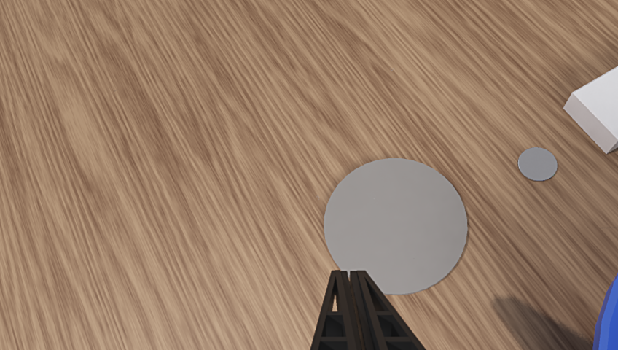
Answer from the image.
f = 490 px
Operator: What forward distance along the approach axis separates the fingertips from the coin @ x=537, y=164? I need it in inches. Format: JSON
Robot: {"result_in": 6.1}
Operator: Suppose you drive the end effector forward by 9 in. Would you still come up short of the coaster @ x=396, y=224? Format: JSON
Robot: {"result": false}
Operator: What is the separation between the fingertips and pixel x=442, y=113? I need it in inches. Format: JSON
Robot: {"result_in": 8.2}
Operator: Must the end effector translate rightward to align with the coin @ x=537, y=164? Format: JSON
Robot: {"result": true}
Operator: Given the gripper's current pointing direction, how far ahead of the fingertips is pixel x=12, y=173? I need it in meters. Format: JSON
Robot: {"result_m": 0.225}
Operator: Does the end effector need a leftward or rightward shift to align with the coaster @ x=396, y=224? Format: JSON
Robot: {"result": "right"}
